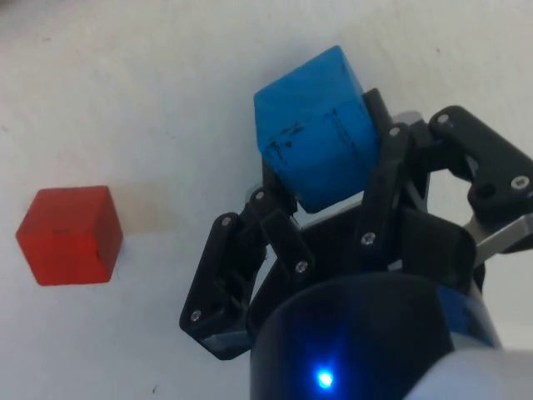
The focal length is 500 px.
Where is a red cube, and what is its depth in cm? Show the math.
Location: (69, 233)
Edges: (17, 238), (122, 233)
Apparent span = √((122 - 17)² + (238 - 233)²) = 105 px
Actual span ≈ 7.4 cm
Distance = focal length × actual span / apparent span = 500 × 7.4 / 105 = 35.2 cm
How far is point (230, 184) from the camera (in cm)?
36.1
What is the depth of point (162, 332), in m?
0.465
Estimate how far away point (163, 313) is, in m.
0.449
